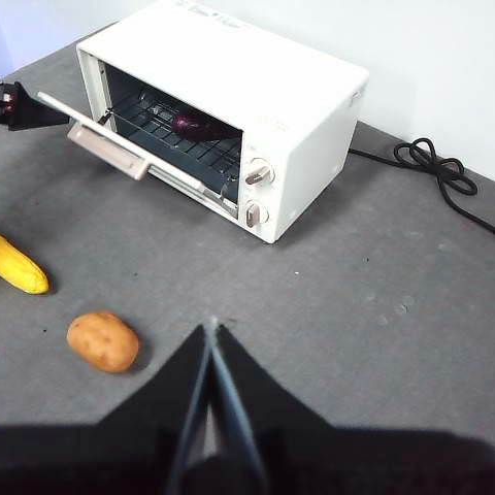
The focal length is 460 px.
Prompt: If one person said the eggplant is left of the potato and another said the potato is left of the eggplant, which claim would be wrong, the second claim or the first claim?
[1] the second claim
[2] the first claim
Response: 2

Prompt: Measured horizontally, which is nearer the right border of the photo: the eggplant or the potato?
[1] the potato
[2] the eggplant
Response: 2

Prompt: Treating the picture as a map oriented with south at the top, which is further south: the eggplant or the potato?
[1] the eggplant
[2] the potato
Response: 1

